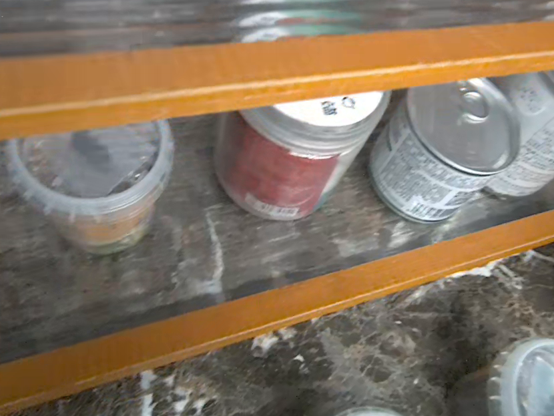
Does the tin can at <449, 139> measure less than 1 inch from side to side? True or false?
False.

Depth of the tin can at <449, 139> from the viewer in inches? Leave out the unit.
10.4

